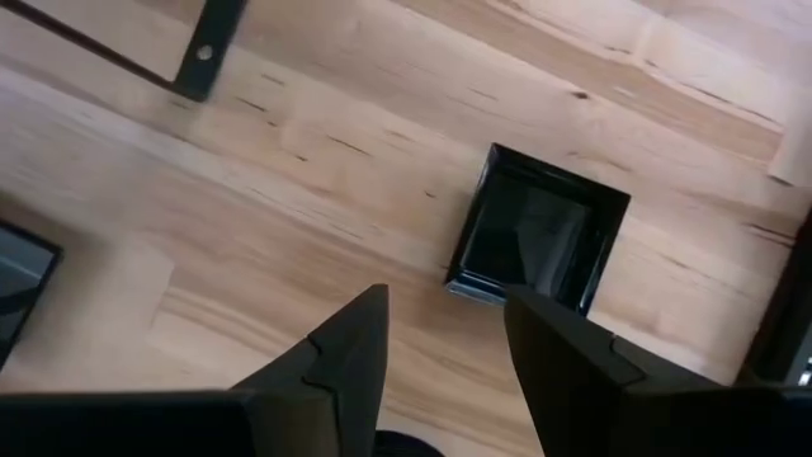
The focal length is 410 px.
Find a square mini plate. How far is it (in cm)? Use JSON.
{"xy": [546, 215], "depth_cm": 17.4}
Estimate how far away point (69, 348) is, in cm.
17.0
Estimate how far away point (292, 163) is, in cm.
17.0
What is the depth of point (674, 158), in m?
0.18
